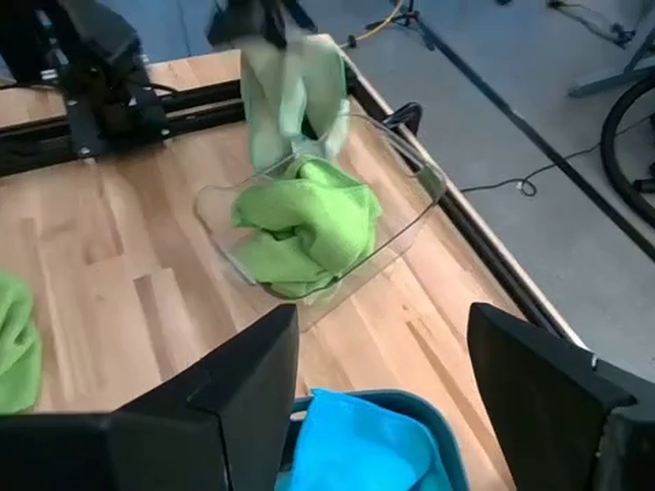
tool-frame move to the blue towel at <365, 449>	right by 0.1 inches, down by 8.2 inches, forward by 6.5 inches
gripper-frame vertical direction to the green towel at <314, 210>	down
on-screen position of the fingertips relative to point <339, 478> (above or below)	above
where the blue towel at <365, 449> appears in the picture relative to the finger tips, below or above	below
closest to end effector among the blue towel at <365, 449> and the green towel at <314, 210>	the blue towel
